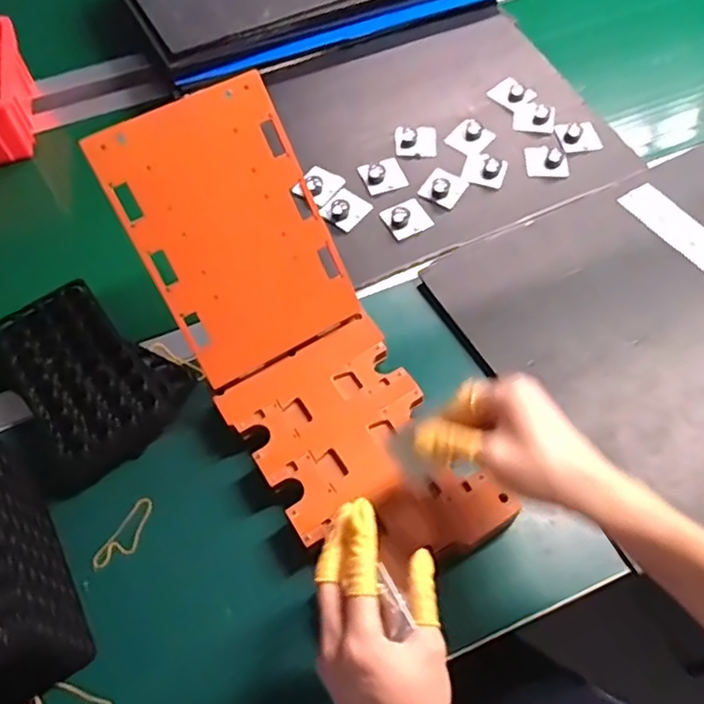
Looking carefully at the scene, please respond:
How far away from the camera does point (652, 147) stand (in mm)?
1507

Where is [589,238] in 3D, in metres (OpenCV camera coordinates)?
(0.259, -0.124, 0.671)

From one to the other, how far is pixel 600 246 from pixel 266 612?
497mm

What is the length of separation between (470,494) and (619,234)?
0.360 meters

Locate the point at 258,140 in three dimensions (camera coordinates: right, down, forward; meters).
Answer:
(-0.081, -0.184, 0.534)

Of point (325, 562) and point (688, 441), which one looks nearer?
point (325, 562)

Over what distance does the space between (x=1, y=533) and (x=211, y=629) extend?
0.184m

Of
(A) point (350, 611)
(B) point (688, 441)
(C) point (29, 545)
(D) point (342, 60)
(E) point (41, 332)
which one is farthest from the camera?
(D) point (342, 60)

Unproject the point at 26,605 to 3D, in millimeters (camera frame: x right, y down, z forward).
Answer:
(-221, 172, 418)

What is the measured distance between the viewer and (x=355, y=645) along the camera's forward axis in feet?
1.181

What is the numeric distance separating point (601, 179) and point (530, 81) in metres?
0.180

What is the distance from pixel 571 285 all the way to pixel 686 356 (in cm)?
12.5

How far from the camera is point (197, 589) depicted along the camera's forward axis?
52.8 centimetres

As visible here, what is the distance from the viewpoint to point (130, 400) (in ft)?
1.848

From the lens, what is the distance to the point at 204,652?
0.506 m

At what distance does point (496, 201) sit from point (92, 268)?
614 mm

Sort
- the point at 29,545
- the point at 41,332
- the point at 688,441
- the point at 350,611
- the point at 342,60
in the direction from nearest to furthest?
the point at 350,611, the point at 29,545, the point at 688,441, the point at 41,332, the point at 342,60

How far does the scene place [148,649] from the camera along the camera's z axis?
499mm

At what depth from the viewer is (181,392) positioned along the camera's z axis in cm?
60.4

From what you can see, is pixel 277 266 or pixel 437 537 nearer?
pixel 437 537

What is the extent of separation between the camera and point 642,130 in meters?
1.562

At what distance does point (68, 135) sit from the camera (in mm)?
874

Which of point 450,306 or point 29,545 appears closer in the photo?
point 29,545
